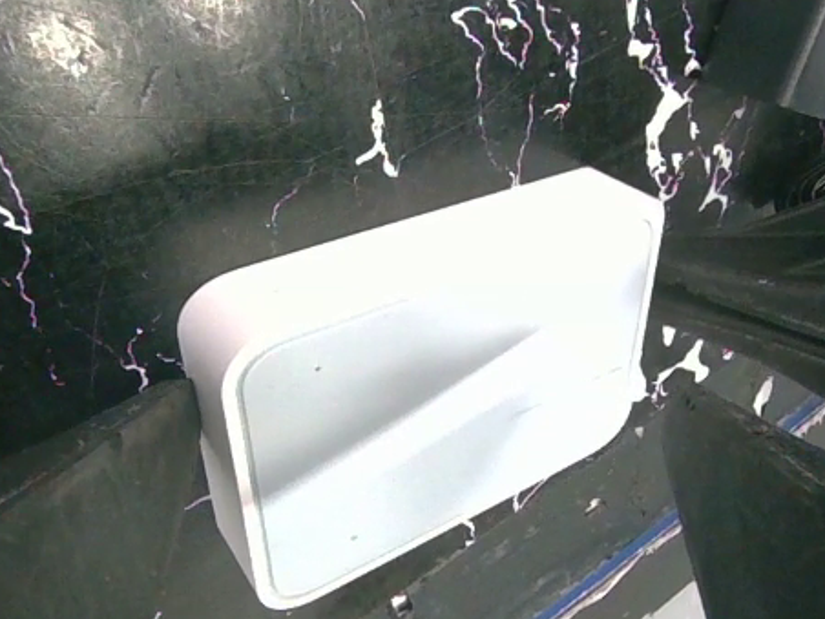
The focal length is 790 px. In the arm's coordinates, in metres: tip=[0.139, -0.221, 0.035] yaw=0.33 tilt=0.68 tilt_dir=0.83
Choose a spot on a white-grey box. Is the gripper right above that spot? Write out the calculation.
White-grey box: at (420, 377)
Where the gripper would land: (414, 383)
Gap right in the image: about 0.002 m
Gap up in the image: about 0.002 m
Image right, in the arm's axes = (cos(yaw), sin(yaw)) = (cos(0.33), sin(0.33)) = (0.946, 0.324)
Image up, in the arm's axes = (-sin(yaw), cos(yaw)) = (-0.324, 0.946)
Move = gap right * image right + gap up * image up = 0.002 * (0.946, 0.324) + 0.002 * (-0.324, 0.946) = (0.001, 0.003) m
New position = tip + move = (0.139, -0.221) + (0.001, 0.003) = (0.140, -0.218) m
Length of the move = sqrt(0.001^2 + 0.003^2) = 0.003 m
Lined up (within 0.02 m)? 0.003 < 0.02, so yes
